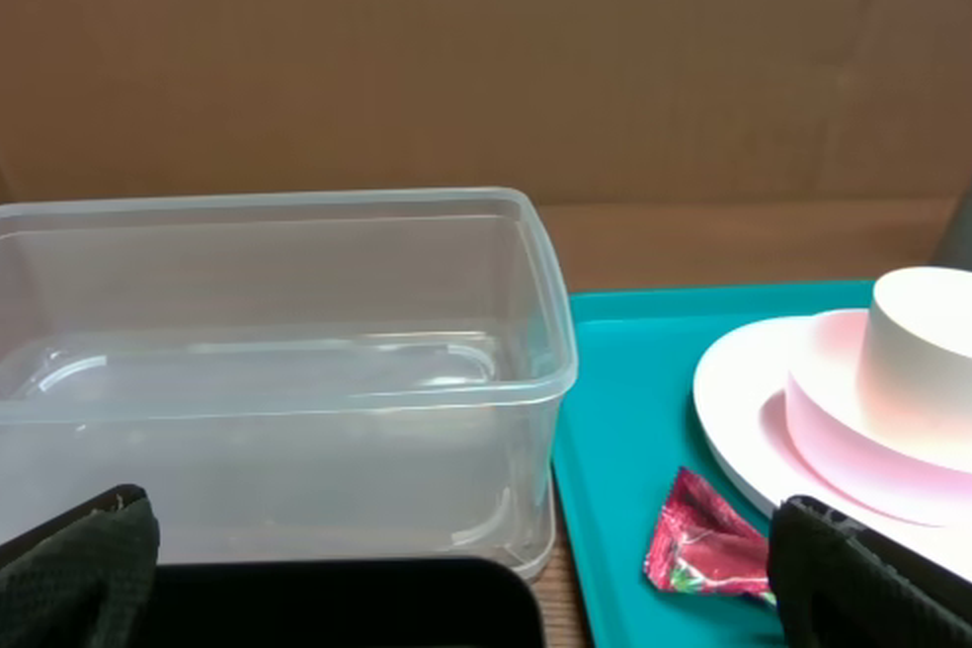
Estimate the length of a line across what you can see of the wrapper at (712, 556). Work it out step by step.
Physical size ≈ 4.0 cm
Opposite edges: (708, 593), (720, 495)
Size in pixels = √((720 − 708)² + (593 − 495)²) = 99 px
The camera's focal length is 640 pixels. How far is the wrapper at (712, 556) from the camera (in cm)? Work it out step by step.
Depth = focal length × physical size ÷ size in pixels = 640 × 4.0 ÷ 99 = 25.9 cm
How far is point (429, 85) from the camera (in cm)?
56.5
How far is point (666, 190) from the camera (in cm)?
61.1
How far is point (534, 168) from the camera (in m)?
0.60
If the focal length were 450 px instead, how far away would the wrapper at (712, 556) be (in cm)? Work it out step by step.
Depth = focal length × physical size ÷ size in pixels = 450 × 4.0 ÷ 99 = 18.2 cm
